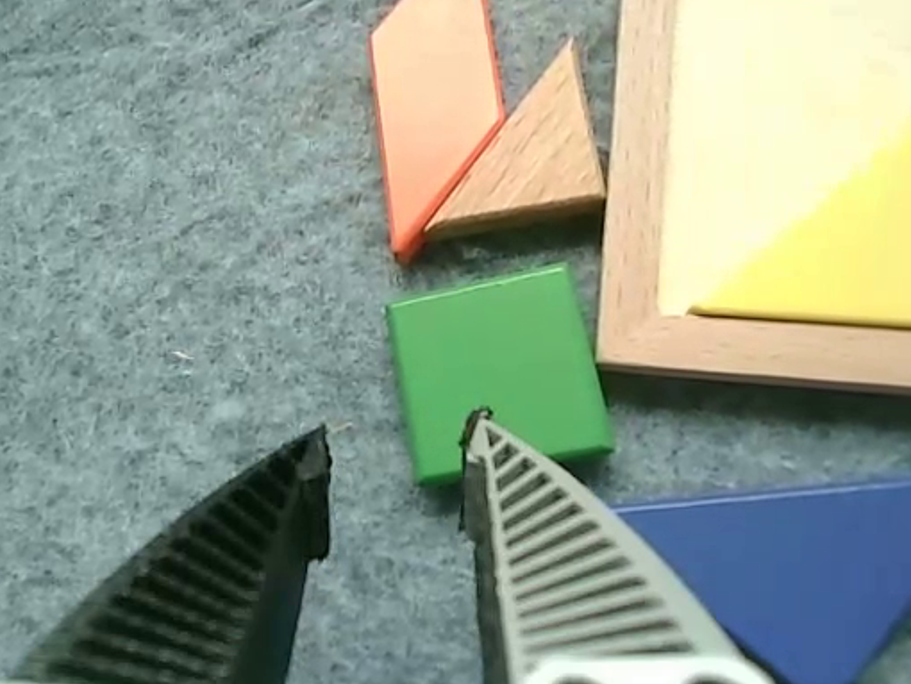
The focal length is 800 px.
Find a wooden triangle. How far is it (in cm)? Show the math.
Position in the image: (534, 156)
Edge pixels: (495, 136), (591, 210)
Size in pixels = sqrt((591 - 495)**2 + (210 - 136)**2) = 121 px
Actual size ~ 2.3 cm
Depth = focal length * actual size / size in pixels = 800 * 2.3 / 121 = 15.2 cm
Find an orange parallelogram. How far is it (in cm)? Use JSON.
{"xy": [436, 84], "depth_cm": 16.1}
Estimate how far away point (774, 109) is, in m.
0.151
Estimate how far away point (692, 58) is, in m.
0.157
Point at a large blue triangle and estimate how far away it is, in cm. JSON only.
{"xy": [785, 558], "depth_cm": 12.8}
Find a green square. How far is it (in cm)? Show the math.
Position in the image: (499, 370)
Edge pixels: (400, 400), (591, 357)
Size in pixels = sqrt((591 - 400)**2 + (400 - 357)**2) = 196 px
Actual size ~ 3.5 cm
Depth = focal length * actual size / size in pixels = 800 * 3.5 / 196 = 14.3 cm
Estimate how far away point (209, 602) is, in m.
0.090
